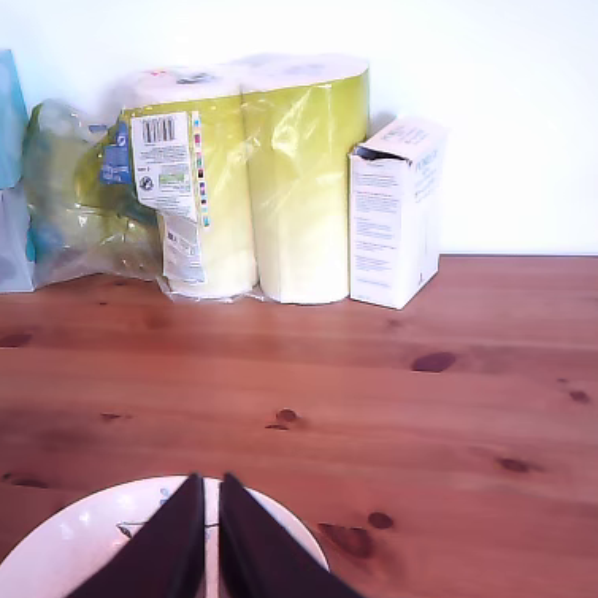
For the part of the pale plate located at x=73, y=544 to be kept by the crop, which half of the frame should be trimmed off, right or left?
right
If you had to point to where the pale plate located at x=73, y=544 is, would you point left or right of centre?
left
